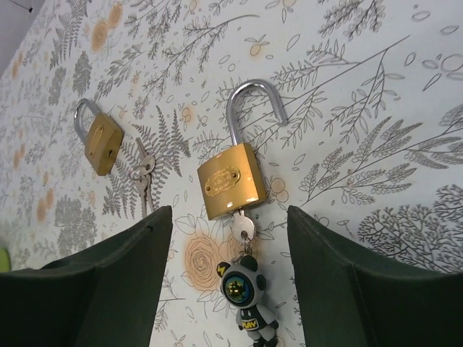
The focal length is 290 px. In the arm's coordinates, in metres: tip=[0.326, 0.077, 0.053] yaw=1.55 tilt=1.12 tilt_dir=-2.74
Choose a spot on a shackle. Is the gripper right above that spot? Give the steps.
Shackle: pixel (261, 84)
Spot straight below the gripper: (273, 211)
Offset right in the picture ≈ -0.006 m
Offset up in the picture ≈ 0.084 m
Picture right, in the arm's axes = (cos(yaw), sin(yaw)) = (cos(1.55), sin(1.55)) = (0.021, 1.000)
Picture up, in the arm's axes = (-sin(yaw), cos(yaw)) = (-1.000, 0.021)
Move = offset right × picture right + offset up × picture up = -0.006 × (0.021, 1.000) + 0.084 × (-1.000, 0.021) = (-0.084, -0.004) m
Goal = tip + move = (0.326, 0.077) + (-0.084, -0.004) = (0.242, 0.073) m
Length of the move = √((-0.084)² + (-0.004)²) = 0.084 m
Lined up (within 0.02 m)? 0.084 ≥ 0.02, so no
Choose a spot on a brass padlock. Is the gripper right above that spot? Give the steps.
Brass padlock: pixel (102, 141)
Spot straight below the gripper: (273, 211)
Offset right in the picture ≈ -0.197 m
Offset up in the picture ≈ 0.069 m
Picture right, in the arm's axes = (cos(yaw), sin(yaw)) = (cos(1.55), sin(1.55)) = (0.021, 1.000)
Picture up, in the arm's axes = (-sin(yaw), cos(yaw)) = (-1.000, 0.021)
Move = offset right × picture right + offset up × picture up = -0.197 × (0.021, 1.000) + 0.069 × (-1.000, 0.021) = (-0.073, -0.196) m
Goal = tip + move = (0.326, 0.077) + (-0.073, -0.196) = (0.253, -0.119) m
Length of the move = √((-0.073)² + (-0.196)²) = 0.209 m
Lined up (within 0.02 m)? 0.209 ≥ 0.02, so no
